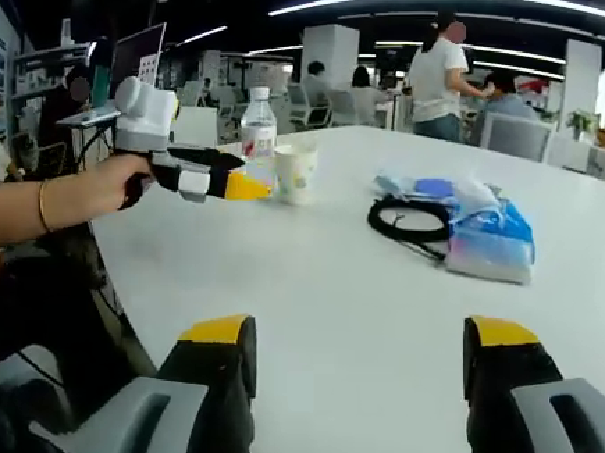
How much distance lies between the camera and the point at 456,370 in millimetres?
186

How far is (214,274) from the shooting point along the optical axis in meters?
0.307

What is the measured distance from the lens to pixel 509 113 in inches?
56.52

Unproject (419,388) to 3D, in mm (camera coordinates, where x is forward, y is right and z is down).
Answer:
(178, 78, 120)

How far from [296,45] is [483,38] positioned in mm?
3702

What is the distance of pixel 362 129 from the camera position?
4.204 ft

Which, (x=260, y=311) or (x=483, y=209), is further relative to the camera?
(x=483, y=209)

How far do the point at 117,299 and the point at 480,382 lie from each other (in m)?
0.314

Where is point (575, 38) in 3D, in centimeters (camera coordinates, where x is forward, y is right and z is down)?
(271.1, 486.4, -331.9)

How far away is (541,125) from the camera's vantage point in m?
1.242

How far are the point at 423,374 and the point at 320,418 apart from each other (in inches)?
3.28

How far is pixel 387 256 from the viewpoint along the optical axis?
341 millimetres

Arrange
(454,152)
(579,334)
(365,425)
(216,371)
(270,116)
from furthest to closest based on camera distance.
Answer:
(454,152) > (270,116) > (579,334) > (365,425) > (216,371)

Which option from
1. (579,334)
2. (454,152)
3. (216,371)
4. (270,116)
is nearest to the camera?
(216,371)

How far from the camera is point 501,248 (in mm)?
265

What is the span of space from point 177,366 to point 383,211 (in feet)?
1.355

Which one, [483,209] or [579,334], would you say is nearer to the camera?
[579,334]

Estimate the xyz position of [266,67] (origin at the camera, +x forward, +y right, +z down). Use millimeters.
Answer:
(5291, -824, -3159)

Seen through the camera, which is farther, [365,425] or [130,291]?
[130,291]

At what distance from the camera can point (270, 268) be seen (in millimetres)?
321

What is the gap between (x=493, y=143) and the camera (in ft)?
4.783

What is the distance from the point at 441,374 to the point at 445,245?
21.0cm

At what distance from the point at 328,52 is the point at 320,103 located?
1.846 metres
